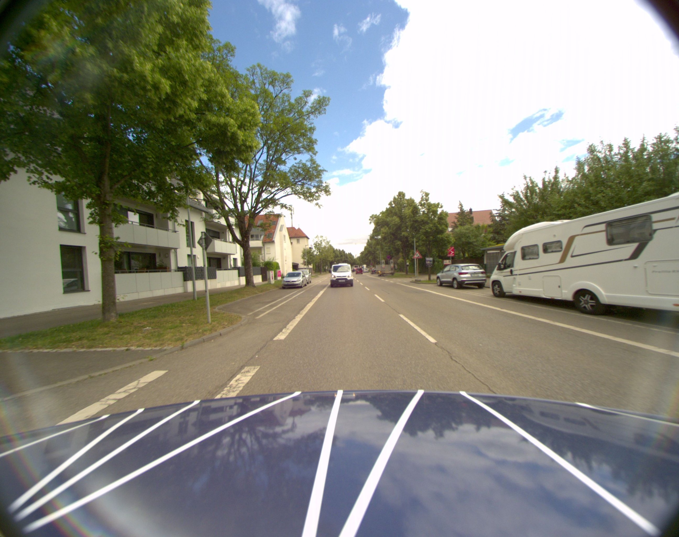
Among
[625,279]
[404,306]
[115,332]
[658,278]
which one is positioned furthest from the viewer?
[404,306]

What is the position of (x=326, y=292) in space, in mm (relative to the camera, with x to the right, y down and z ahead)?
(-1036, 1509, 17076)

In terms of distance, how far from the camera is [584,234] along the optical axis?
667 centimetres

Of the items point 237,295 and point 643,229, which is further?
point 237,295

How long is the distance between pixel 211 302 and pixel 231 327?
627 cm

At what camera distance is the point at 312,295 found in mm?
15108

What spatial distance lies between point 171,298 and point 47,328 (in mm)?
7332

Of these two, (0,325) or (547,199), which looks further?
(547,199)

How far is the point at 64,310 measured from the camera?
418 inches

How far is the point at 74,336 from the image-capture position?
6.14m

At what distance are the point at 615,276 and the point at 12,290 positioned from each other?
64.0 ft

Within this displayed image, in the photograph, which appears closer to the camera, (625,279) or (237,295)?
(625,279)

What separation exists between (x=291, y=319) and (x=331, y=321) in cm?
148

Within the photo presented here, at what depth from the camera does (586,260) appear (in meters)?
6.63

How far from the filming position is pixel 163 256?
1723 cm

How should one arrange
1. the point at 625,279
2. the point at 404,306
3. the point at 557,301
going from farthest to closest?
the point at 404,306 > the point at 557,301 > the point at 625,279

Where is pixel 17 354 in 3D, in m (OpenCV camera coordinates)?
(-6.67, 1.72, 4.92)

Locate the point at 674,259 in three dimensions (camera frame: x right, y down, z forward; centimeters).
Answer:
(684, -24, 488)

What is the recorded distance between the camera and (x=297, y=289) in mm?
20063

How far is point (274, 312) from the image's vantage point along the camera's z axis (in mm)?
9545

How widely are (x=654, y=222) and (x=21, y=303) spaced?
64.6 feet

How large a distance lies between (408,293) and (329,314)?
23.4ft

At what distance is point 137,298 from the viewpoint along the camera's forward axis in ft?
44.6
